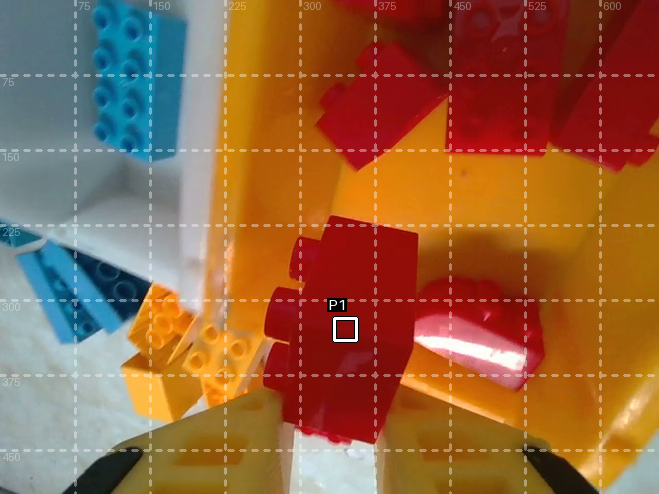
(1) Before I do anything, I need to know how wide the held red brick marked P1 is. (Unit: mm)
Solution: 27 mm
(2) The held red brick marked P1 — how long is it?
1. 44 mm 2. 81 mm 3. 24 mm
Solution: 1
